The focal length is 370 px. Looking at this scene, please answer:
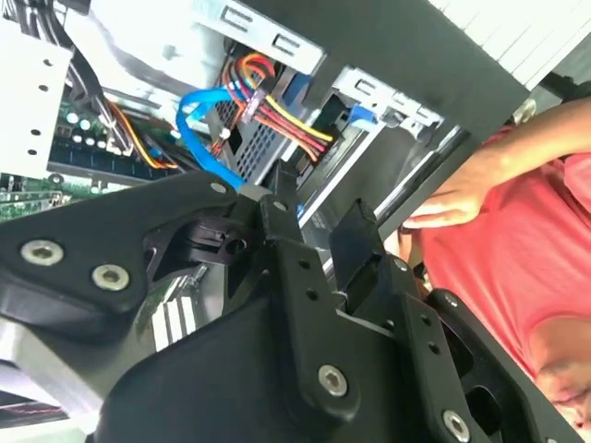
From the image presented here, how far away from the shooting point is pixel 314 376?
0.061 m

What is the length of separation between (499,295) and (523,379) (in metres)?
0.672

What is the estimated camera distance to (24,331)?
0.061m

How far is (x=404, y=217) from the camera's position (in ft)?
0.863

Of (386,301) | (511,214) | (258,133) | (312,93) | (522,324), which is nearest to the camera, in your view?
(386,301)

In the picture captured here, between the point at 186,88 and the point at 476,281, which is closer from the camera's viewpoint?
the point at 186,88

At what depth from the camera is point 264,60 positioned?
216mm

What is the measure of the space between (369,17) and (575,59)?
3.124 ft

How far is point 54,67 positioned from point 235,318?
0.387 feet

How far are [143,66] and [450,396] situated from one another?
316mm

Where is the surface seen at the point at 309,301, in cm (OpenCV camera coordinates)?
(0.3, 1.7, 7.7)

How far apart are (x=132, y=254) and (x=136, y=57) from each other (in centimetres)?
27.3

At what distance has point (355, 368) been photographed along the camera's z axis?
67 millimetres

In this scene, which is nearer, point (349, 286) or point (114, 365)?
point (114, 365)

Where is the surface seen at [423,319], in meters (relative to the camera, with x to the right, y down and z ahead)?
(0.032, 0.025, 0.091)

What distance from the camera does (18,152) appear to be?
5.75 inches

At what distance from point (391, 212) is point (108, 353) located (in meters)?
0.219

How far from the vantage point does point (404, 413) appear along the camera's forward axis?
0.070 metres

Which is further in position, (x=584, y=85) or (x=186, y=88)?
(x=584, y=85)

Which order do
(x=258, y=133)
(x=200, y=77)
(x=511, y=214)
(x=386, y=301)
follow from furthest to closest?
(x=511, y=214), (x=200, y=77), (x=258, y=133), (x=386, y=301)

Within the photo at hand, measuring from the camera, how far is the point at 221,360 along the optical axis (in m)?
0.065

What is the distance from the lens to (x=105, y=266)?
2.64 inches

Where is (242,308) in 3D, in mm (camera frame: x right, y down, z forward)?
(-11, 19, 78)
